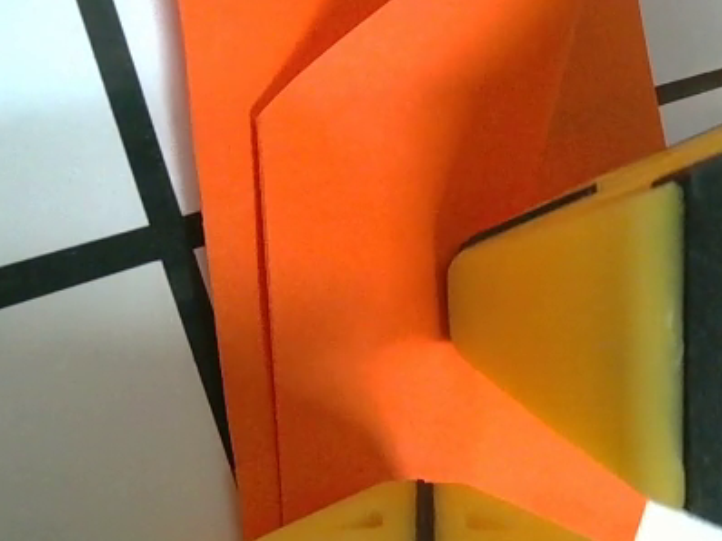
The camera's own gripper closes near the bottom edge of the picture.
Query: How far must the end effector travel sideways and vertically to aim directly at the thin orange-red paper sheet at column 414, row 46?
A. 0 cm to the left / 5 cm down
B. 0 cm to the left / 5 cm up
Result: B. 0 cm to the left / 5 cm up
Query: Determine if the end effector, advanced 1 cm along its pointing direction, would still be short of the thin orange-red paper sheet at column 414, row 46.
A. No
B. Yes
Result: B. Yes
